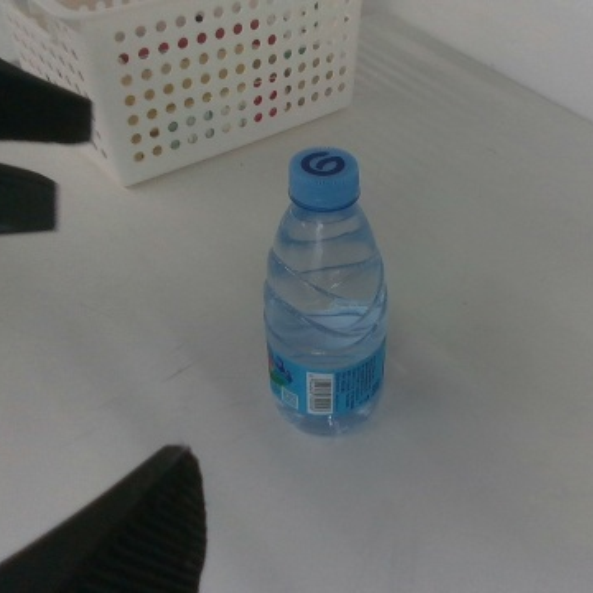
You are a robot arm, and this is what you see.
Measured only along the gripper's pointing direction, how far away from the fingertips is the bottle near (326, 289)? 226 millimetres
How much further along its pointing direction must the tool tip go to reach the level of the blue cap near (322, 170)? 224 millimetres
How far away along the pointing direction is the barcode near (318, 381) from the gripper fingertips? 240 millimetres
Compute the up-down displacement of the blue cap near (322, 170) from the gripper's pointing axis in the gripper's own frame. up 9 millimetres
